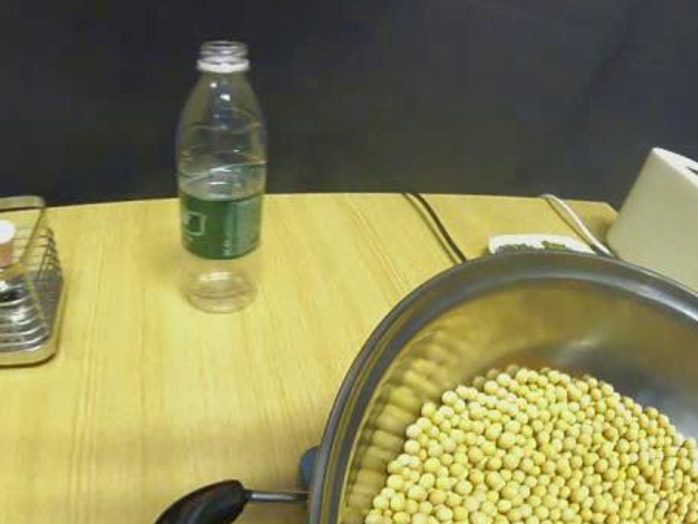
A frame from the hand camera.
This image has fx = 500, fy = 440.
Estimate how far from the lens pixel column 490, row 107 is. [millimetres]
About 544 millimetres
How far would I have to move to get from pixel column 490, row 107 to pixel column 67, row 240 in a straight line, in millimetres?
About 487 millimetres
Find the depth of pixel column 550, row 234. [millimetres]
About 552 millimetres
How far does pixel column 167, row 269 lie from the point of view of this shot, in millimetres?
About 390 millimetres
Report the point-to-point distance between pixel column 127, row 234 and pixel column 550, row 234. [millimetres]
About 462 millimetres
